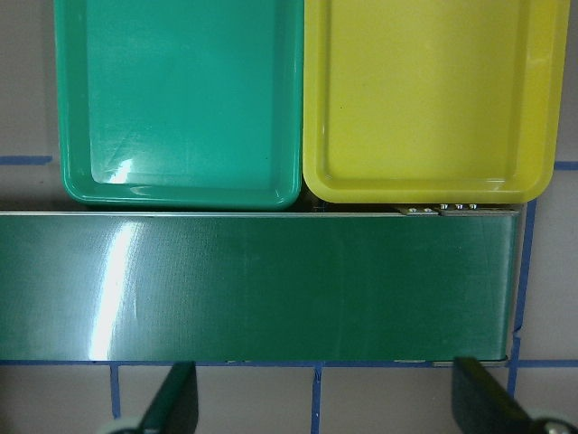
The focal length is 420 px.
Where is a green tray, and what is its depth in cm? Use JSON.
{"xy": [181, 90], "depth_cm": 44.9}
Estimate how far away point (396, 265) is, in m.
0.41
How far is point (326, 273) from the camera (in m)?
0.41
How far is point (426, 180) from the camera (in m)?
0.47
